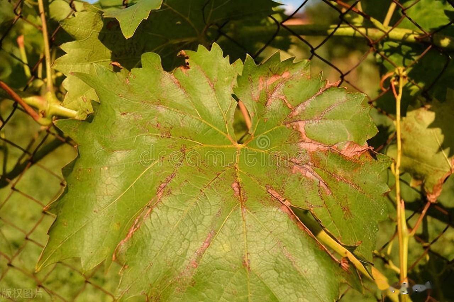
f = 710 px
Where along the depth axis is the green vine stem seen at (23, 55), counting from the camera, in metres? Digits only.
0.405
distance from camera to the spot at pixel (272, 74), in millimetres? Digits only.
293
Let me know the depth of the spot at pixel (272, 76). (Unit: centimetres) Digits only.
29.3
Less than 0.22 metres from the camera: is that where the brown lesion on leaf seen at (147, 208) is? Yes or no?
No.
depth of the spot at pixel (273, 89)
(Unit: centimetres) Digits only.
29.2
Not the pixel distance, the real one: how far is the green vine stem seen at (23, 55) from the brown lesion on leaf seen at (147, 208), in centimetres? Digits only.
17.2
